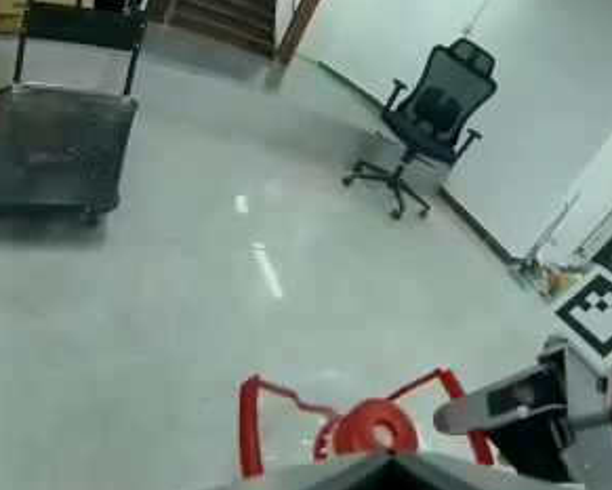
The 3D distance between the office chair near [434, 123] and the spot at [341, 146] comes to 2.2 feet.
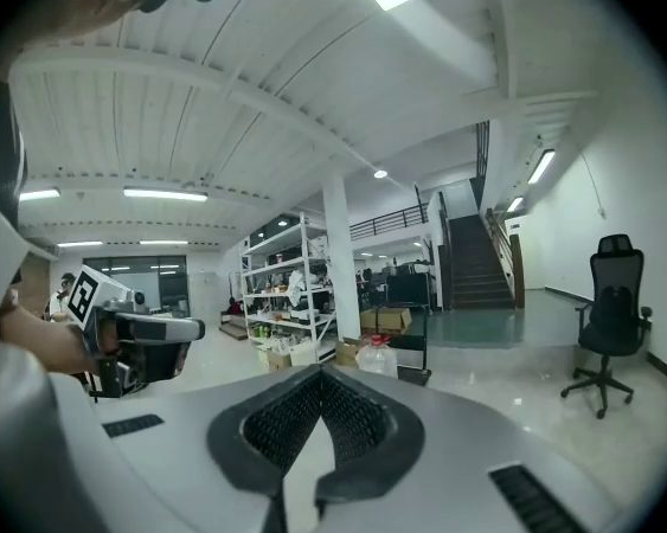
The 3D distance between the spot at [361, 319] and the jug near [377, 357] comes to 4.7 feet.
